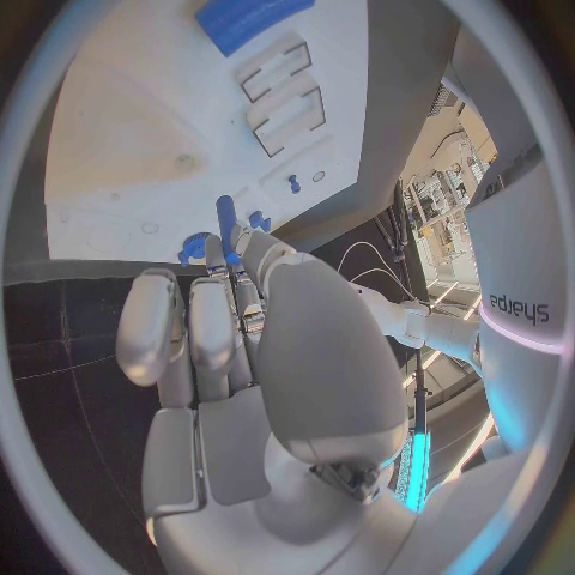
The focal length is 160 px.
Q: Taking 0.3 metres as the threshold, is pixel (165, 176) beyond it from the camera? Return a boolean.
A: false
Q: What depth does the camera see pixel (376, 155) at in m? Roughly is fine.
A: 0.23
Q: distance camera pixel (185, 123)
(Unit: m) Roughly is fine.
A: 0.10
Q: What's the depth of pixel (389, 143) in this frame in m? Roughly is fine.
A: 0.21
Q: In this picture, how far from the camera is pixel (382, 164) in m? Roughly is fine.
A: 0.27
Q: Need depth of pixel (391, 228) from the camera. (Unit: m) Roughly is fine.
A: 0.67
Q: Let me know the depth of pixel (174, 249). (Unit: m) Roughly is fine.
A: 0.25
